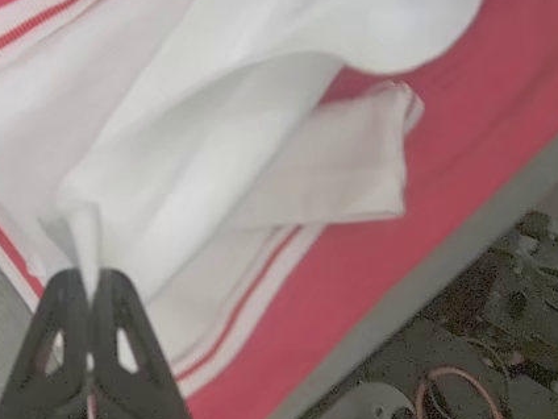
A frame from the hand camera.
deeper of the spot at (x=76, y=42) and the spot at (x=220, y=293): The spot at (x=220, y=293).
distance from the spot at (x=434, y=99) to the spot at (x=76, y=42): 15.3 cm.
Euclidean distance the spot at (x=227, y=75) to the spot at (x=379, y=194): 13.1 cm.
